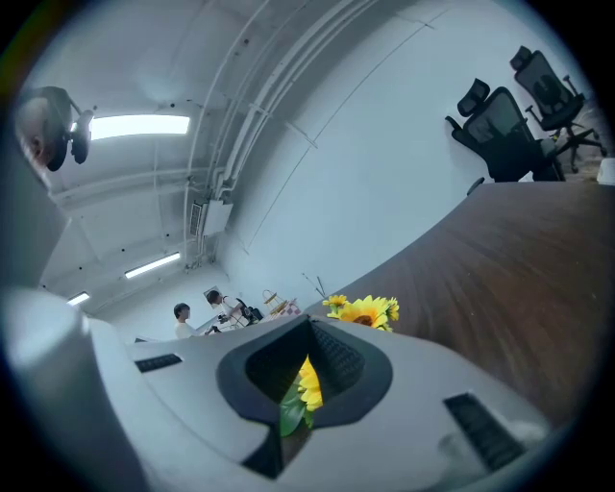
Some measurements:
far object the spot at pixel (356, 127) vs the spot at pixel (305, 250):
The spot at pixel (305, 250)
straight-line distance the spot at pixel (330, 274) to the spot at pixel (434, 291):
1.86m
estimated 3D distance, the spot at pixel (356, 127) to the spot at pixel (307, 251):
1.70m
the spot at pixel (234, 188) to the spot at pixel (203, 300) straight line:
2.94m
the spot at pixel (330, 274) depth (from camera):
2.08m
viewer distance to the spot at pixel (234, 188):
2.56m
distance to the spot at pixel (203, 300) minus distance to the spot at pixel (434, 291):
2.90m
distance from camera to the spot at pixel (307, 251):
2.14m
